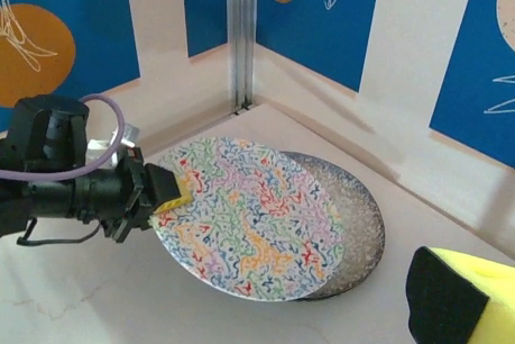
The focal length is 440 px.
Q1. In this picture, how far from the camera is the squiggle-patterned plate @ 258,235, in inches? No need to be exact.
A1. 21 in.

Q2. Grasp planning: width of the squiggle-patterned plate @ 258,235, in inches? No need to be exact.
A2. 8 in.

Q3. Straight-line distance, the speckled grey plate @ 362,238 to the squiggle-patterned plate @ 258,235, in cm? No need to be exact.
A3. 18 cm.

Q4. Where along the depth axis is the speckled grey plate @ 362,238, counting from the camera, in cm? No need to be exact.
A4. 61 cm.

